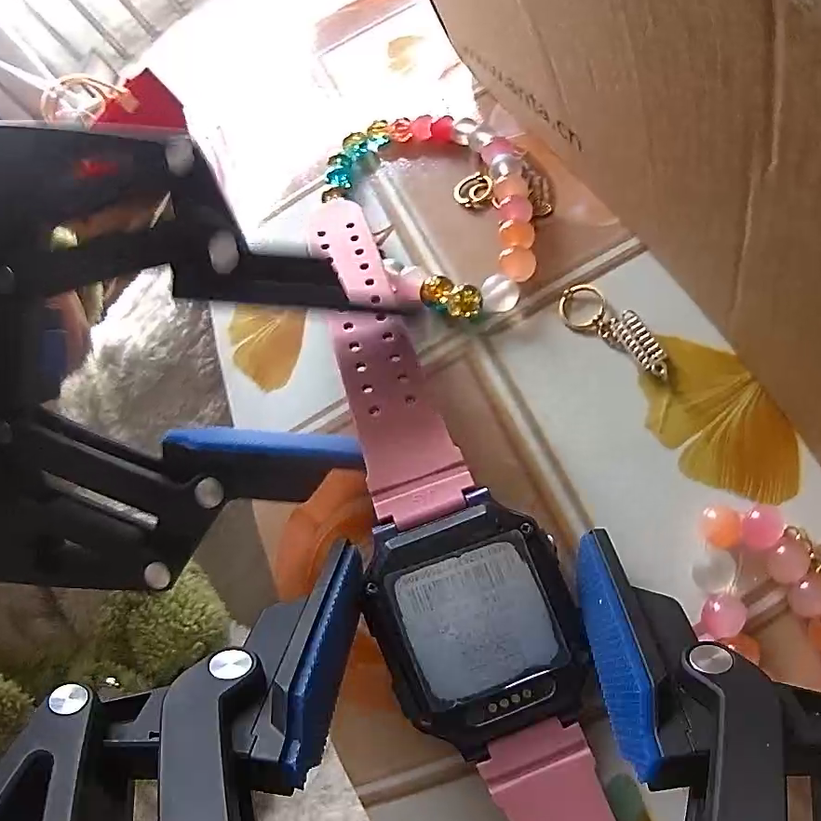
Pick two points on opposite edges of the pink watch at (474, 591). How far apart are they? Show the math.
True size ≈ 4.4 cm
Edges: (372, 633), (557, 559)
Size in pixels = √((557 − 372)² + (633 − 559)²) = 199 px
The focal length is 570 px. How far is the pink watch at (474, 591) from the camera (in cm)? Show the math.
Distance from the camera = focal length × true size / size in pixels = 570 × 4.4 / 199 = 12.6 cm
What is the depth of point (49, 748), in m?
0.050
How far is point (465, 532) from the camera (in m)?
0.130
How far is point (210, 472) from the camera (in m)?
0.118
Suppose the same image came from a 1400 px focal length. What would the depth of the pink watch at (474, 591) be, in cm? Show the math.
Distance from the camera = focal length × true size / size in pixels = 1400 × 4.4 / 199 = 31.0 cm
